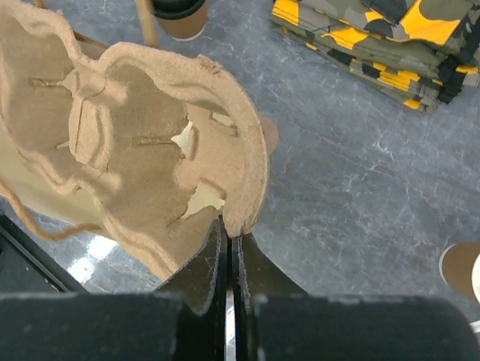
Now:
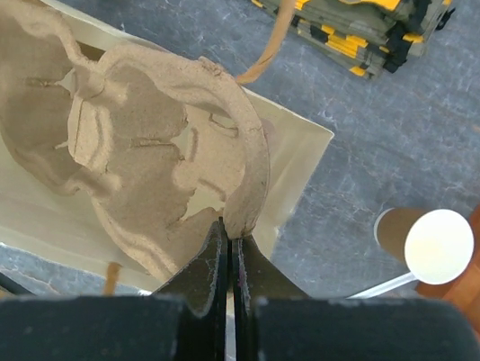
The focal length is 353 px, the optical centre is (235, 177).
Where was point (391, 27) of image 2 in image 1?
[443, 61]
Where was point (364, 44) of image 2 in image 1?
[416, 78]
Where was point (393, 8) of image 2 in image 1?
[443, 43]
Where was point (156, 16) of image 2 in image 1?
[223, 61]
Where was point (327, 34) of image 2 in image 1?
[379, 71]
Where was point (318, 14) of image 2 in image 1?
[369, 52]
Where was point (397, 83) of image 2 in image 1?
[455, 115]
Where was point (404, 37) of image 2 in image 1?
[457, 69]
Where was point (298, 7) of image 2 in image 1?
[349, 47]
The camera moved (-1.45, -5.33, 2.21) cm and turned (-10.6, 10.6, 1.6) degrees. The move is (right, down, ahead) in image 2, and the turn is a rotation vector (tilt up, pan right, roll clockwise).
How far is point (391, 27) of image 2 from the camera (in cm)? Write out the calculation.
Same point in image 1: (443, 61)
Lens distortion: small
Corrected for the turn = (443, 61) rotated by (10.6, -10.6, -1.6) degrees = (371, -8)
Shift in y = -8 - 27 = -35 px
Pixels from centre = -8 - 177 = -185 px
Depth = (focal length * move down - pixels from centre * move ahead) / shift = (353 * (-5.33) - (-185) * 2.21) / (-35) = (-1881.49 - (-408.85)) / (-35) = -1472.64 / (-35) = 42.1 cm
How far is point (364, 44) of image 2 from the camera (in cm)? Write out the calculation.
Same point in image 1: (416, 78)
Lens distortion: small
Corrected for the turn = (416, 78) rotated by (10.6, -10.6, -1.6) degrees = (346, 9)
Shift in y = 9 - 44 = -35 px
Pixels from centre = 9 - 177 = -168 px
Depth = (focal length * move down - pixels from centre * move ahead) / shift = (353 * (-5.33) - (-168) * 2.21) / (-35) = (-1881.49 - (-371.28)) / (-35) = -1510.21 / (-35) = 43.1 cm
